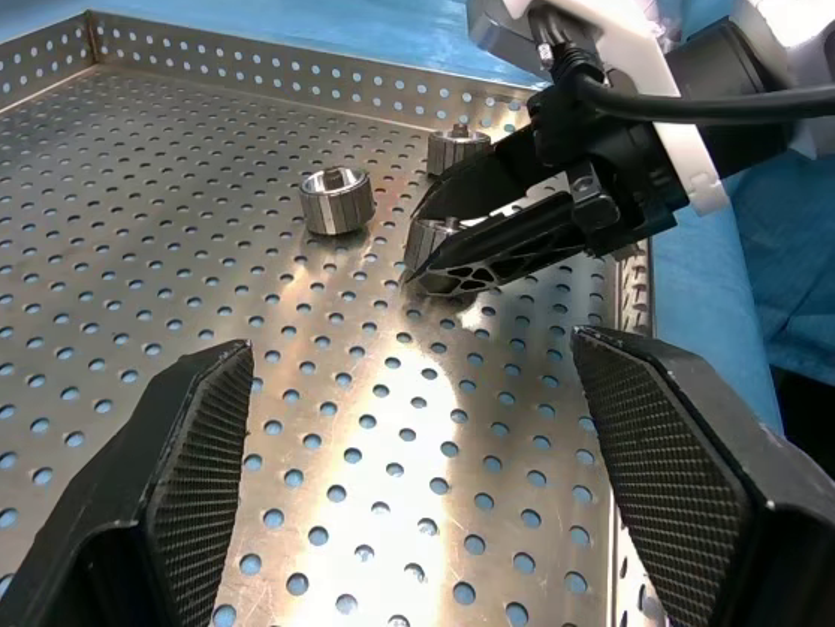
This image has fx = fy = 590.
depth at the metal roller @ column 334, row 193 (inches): 11
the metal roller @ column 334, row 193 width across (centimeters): 3
